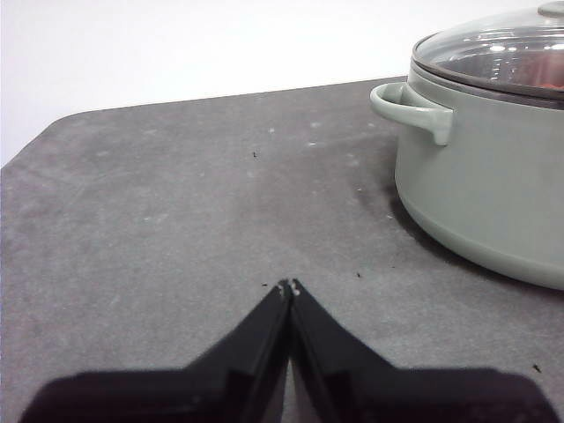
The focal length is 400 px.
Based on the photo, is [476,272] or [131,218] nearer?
[476,272]

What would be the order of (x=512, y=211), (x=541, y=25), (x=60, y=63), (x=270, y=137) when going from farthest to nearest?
(x=60, y=63)
(x=270, y=137)
(x=541, y=25)
(x=512, y=211)

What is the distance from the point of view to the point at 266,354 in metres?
0.086

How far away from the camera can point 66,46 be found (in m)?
0.665

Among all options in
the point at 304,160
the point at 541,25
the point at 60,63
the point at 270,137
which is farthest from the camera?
the point at 60,63

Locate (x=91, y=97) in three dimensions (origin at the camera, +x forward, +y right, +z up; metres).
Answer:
(0.708, -0.347, 0.202)

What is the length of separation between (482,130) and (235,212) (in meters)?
0.236

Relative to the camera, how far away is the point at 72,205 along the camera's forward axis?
433 mm

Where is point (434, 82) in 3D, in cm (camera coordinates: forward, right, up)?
(26.9, 9.7, 8.7)

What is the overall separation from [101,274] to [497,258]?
303 millimetres

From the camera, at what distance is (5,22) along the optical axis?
63.6 centimetres

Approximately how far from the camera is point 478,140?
24.7 cm

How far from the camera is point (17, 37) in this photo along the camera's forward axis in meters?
0.648

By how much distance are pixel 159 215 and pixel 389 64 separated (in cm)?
54.9

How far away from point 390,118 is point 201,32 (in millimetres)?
526

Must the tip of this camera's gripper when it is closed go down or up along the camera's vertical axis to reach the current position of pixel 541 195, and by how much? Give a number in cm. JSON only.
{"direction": "up", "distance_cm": 3.7}

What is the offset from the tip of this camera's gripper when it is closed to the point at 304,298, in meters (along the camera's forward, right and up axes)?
(-0.018, 0.005, 0.002)

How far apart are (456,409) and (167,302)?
0.276 meters

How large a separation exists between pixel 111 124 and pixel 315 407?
26.10 inches

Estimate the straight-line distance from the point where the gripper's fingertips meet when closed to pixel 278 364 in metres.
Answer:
0.029

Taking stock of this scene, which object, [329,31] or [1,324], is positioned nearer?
[1,324]

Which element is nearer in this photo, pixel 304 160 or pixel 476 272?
pixel 476 272

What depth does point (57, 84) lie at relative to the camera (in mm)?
689

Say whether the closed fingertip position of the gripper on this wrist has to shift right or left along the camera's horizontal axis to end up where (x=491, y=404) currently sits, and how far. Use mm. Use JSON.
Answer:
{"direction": "right", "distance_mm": 26}

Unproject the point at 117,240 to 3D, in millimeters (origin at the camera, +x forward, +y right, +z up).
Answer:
(373, -159, -26)

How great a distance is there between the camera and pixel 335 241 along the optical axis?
347mm

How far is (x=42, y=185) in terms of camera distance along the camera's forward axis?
18.92 inches
